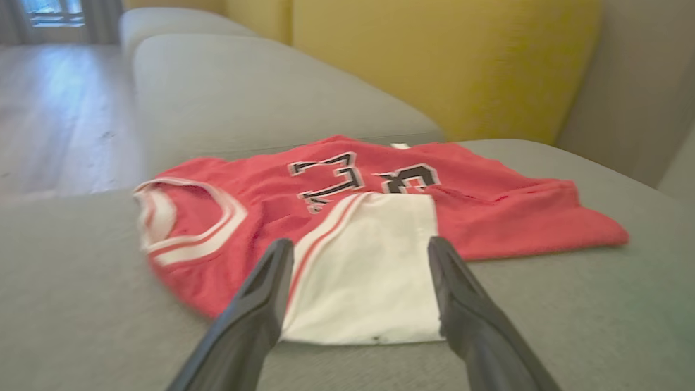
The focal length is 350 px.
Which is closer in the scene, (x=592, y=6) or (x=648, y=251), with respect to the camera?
(x=648, y=251)

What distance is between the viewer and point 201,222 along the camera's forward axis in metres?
0.270

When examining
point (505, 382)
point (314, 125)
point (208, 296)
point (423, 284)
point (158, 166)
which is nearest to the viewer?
point (505, 382)

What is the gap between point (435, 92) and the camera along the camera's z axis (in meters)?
0.813

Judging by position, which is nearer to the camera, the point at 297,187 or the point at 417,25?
the point at 297,187

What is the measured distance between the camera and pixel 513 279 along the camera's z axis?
251mm

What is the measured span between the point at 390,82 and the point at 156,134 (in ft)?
2.004

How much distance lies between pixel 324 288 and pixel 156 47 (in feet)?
3.844

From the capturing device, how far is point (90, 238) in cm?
25.6

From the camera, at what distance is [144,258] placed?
237 millimetres

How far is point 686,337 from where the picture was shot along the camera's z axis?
0.751ft

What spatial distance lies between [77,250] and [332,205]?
0.603ft

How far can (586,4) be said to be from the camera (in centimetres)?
69.0

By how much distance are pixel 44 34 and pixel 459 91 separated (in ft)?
11.094

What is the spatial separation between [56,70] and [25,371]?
8.518 ft

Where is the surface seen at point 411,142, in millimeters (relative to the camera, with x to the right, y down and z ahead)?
(127, -104, 688)

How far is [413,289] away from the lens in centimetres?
22.4

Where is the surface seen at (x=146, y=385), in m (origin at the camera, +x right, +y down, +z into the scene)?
(-0.097, 0.092, 0.160)

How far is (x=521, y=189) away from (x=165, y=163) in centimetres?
49.3

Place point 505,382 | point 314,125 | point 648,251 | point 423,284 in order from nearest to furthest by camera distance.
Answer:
point 505,382 → point 423,284 → point 648,251 → point 314,125

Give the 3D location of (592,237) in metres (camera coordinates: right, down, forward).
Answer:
(0.224, 0.038, 0.301)

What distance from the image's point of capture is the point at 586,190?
0.424m
